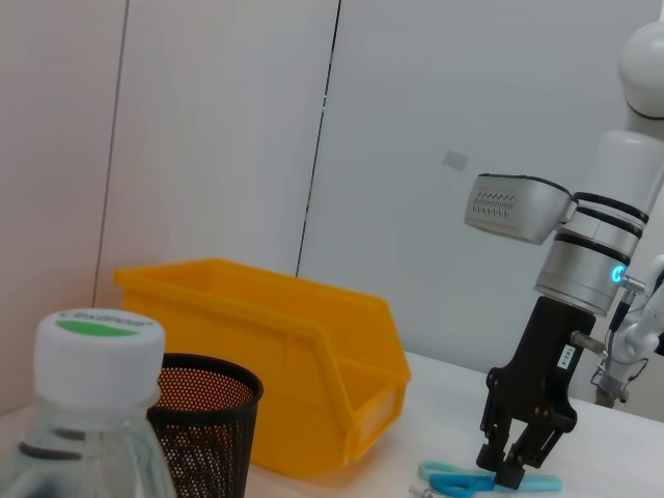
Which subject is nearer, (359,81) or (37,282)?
(37,282)

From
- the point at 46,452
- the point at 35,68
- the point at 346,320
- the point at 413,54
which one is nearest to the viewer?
the point at 46,452

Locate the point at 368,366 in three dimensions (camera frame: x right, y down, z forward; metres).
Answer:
(0.038, 0.101, 0.553)

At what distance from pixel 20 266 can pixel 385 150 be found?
0.519 meters

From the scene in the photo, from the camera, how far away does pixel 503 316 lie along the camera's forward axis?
2.719ft

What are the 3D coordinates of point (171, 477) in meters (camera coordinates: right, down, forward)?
(-0.074, 0.109, 0.306)

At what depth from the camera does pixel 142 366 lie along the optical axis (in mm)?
161

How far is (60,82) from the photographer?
0.477 metres

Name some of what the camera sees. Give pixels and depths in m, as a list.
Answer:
- bottle cap (100, 353): 0.154 m
- pen holder (203, 414): 0.301 m

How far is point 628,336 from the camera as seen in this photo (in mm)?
1834

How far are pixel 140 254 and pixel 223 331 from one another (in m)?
0.180

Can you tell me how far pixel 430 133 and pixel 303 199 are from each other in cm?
19.8

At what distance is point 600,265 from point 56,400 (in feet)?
1.333

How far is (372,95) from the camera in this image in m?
0.866

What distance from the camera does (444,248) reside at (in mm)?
849

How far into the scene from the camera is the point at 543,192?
0.450 meters

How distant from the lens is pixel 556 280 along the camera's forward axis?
1.554 feet

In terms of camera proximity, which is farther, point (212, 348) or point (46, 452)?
point (212, 348)
